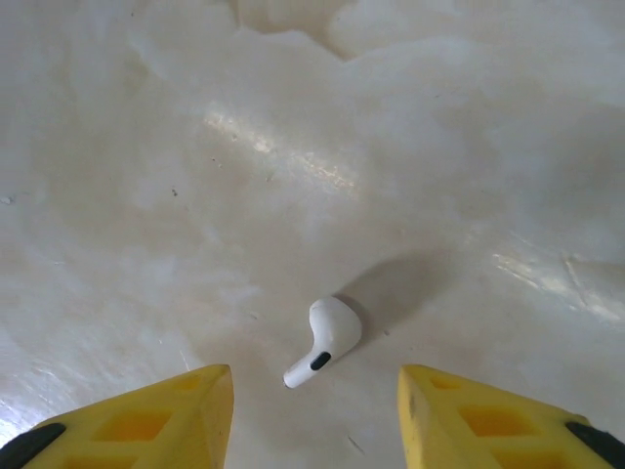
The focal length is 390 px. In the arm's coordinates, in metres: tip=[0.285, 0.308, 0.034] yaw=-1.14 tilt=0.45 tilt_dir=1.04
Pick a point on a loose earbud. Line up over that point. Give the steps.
Loose earbud: pixel (326, 342)
Spot straight below the gripper: (336, 347)
Error right in the image ≈ -0.004 m
Error up in the image ≈ 0.002 m
Image right, in the arm's axes = (cos(yaw), sin(yaw)) = (cos(-1.14), sin(-1.14)) = (0.418, -0.909)
Image up, in the arm's axes = (-sin(yaw), cos(yaw)) = (0.909, 0.418)
Move = error right * image right + error up * image up = -0.004 * (0.418, -0.909) + 0.002 * (0.909, 0.418) = (0.000, 0.004) m
Goal = tip + move = (0.285, 0.308) + (0.000, 0.004) = (0.285, 0.312) m
Length of the move = sqrt(0.000^2 + 0.004^2) = 0.004 m
Lined up already (within 0.02 m)? 0.004 < 0.02, so yes
